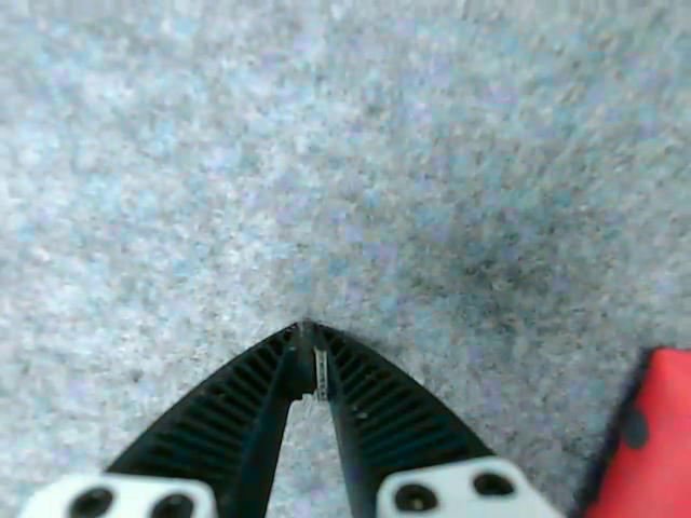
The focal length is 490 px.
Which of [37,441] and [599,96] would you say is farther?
[37,441]

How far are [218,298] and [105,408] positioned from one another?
4.5 centimetres

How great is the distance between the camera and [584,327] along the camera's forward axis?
0.391 ft

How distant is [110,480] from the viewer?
0.247ft

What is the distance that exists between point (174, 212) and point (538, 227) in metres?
0.079

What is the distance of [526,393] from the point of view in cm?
12.7

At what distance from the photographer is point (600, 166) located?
0.103 metres

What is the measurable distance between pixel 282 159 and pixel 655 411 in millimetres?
108

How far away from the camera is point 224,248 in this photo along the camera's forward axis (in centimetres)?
10.9

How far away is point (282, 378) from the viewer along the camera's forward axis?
0.350 feet

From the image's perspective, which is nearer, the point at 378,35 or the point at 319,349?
the point at 378,35

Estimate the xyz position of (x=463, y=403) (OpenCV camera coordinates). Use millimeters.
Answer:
(34, 39, 128)

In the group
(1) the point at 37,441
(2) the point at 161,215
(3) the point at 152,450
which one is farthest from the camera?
(1) the point at 37,441

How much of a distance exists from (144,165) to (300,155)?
0.105 feet

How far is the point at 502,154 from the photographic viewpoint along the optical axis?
0.101 meters

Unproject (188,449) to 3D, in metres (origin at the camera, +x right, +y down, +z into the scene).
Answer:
(-0.025, 0.034, 0.084)

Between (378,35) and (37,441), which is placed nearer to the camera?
(378,35)

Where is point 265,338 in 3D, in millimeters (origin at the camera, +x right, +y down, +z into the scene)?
(-16, 21, 118)

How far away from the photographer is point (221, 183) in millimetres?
103

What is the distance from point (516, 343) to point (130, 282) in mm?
92

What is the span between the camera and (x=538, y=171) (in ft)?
0.338

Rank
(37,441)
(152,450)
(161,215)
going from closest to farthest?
(152,450) < (161,215) < (37,441)

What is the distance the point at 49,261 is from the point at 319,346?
2.47 inches
